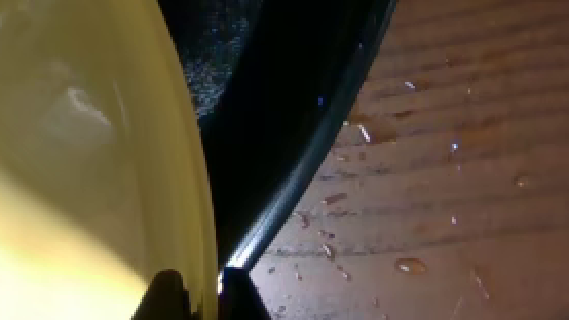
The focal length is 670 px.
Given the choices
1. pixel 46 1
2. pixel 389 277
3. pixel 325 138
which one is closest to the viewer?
pixel 46 1

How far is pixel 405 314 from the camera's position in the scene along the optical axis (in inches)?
6.36

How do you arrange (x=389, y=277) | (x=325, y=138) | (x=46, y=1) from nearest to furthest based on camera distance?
(x=46, y=1)
(x=325, y=138)
(x=389, y=277)

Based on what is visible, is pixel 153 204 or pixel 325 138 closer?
pixel 153 204

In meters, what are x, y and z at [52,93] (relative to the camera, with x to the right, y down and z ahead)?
(-0.033, -0.009, 0.090)

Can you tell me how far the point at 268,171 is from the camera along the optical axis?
0.127 metres

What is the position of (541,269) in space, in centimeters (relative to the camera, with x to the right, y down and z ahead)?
(5.6, 2.4, 16.1)

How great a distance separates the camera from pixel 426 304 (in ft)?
0.529

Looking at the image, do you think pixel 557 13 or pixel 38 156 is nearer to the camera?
pixel 38 156

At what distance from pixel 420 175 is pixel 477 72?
0.024 meters

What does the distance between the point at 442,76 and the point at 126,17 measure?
72 millimetres

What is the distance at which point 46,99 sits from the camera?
90 mm

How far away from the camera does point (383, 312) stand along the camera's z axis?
6.30 inches

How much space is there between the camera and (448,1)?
0.129m

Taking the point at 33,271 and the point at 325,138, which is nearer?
the point at 33,271

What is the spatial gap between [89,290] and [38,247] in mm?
10

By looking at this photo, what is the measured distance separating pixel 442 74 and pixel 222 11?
0.152 feet

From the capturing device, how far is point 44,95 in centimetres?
9.0

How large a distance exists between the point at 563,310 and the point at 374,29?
0.289 feet

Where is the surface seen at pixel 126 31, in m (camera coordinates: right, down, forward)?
(-0.021, -0.017, 0.087)

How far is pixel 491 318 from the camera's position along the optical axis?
166mm

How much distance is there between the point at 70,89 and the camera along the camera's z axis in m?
0.090
